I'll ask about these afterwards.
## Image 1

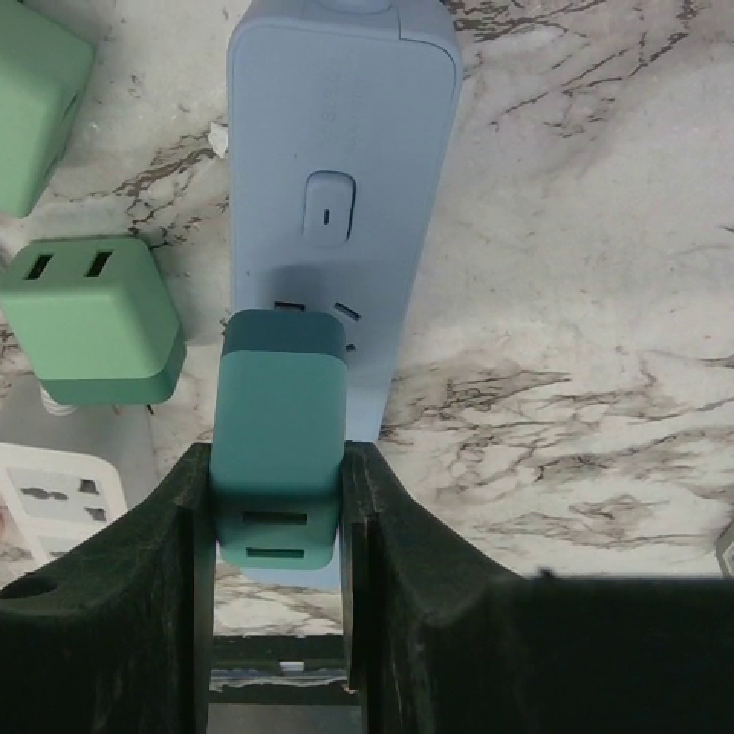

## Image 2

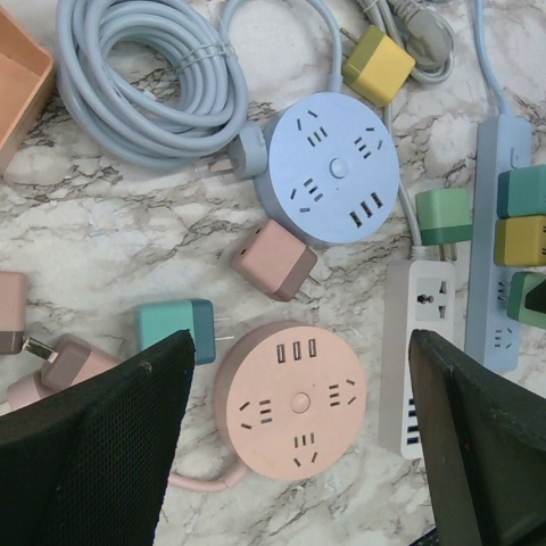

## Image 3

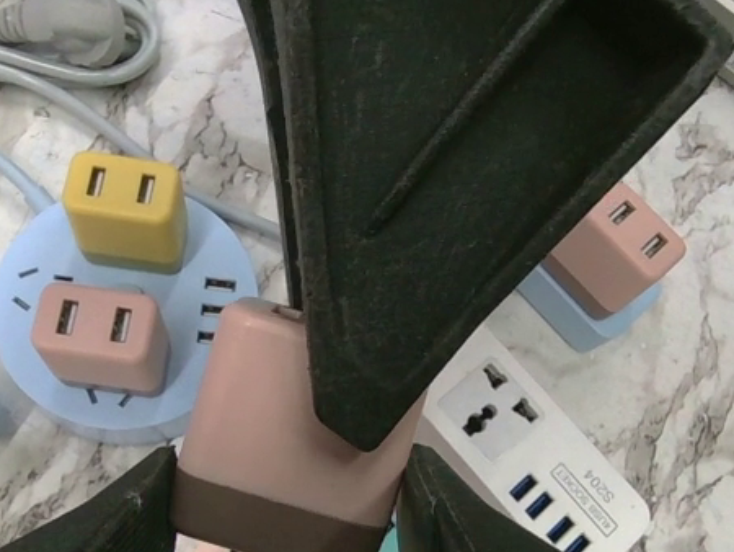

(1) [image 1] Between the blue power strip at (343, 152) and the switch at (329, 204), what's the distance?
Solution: 0.5 inches
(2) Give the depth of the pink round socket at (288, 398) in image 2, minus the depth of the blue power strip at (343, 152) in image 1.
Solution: 8.0 inches
